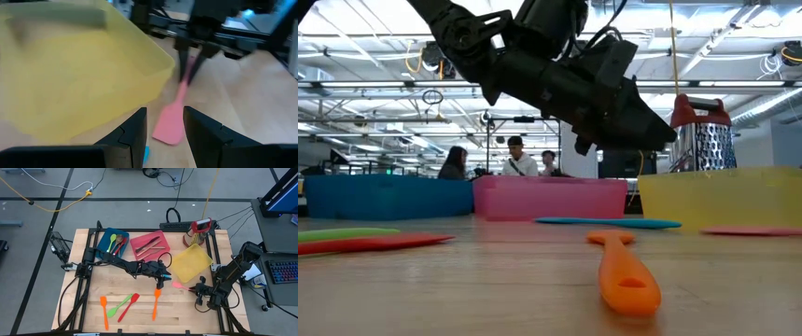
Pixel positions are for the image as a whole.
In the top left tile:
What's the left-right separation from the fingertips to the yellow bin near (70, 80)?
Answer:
left: 14.0 centimetres
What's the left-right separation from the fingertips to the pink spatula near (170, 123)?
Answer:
right: 1.7 centimetres
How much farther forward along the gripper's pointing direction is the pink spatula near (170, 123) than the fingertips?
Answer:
about 8.3 centimetres
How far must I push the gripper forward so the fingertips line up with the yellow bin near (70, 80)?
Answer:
about 13.3 centimetres
